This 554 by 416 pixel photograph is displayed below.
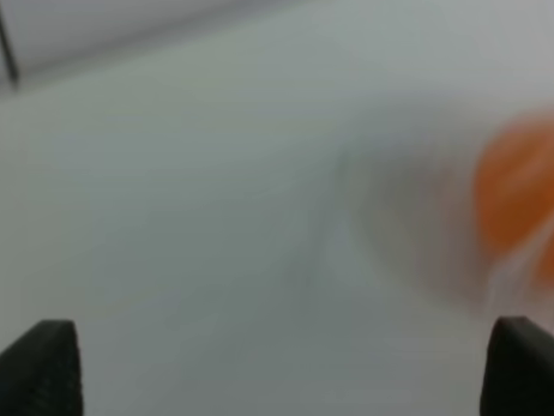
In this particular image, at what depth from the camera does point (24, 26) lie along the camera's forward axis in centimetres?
35.4

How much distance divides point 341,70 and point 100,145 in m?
0.116

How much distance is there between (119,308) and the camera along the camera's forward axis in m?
0.265

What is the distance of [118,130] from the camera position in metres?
0.307

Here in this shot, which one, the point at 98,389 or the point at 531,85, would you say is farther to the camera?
the point at 531,85

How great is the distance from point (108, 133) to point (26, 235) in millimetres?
56

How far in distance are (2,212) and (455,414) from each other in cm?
18.4

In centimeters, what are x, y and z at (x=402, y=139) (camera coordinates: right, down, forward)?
(5.5, -3.0, 31.9)

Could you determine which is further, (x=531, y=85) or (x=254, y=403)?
(x=531, y=85)

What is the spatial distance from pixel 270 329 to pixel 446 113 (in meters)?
0.134

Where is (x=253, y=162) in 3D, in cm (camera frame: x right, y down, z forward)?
(-1.0, -1.9, 30.4)

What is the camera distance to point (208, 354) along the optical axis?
0.846 ft

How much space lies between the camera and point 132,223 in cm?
28.4

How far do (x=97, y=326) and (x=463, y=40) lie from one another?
219mm

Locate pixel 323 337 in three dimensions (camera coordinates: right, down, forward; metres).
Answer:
(0.017, 0.047, 0.265)

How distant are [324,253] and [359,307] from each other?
25mm

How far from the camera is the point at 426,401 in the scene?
0.256 m

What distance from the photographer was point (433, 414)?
0.833ft

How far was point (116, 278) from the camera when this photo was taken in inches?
10.67

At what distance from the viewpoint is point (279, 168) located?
30.4 centimetres
